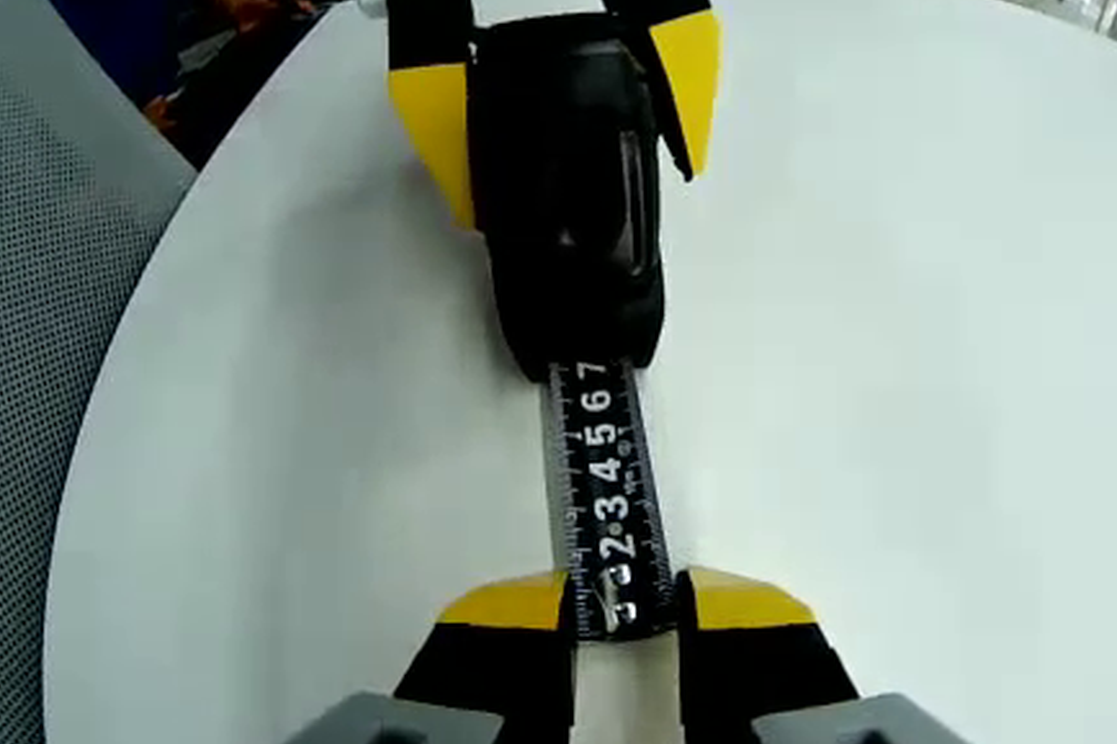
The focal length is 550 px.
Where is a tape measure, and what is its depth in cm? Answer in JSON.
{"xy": [603, 485], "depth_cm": 12.6}
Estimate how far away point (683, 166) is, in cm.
15.3
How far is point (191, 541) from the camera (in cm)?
12.5
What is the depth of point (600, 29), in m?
0.122
